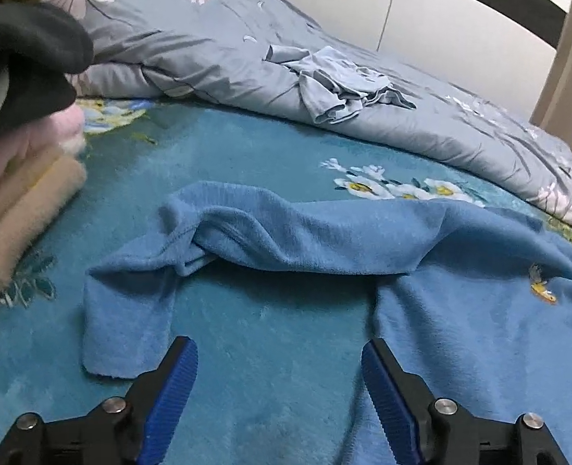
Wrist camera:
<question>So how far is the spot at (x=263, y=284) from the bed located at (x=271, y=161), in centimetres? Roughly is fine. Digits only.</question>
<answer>18</answer>
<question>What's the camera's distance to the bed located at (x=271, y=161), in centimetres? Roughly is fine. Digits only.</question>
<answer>36</answer>
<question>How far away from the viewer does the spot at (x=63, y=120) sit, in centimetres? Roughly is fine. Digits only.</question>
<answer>23</answer>
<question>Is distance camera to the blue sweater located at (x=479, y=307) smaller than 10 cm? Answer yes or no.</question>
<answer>No.</answer>
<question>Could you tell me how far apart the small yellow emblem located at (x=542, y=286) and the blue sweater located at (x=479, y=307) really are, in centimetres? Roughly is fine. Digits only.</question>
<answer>12</answer>
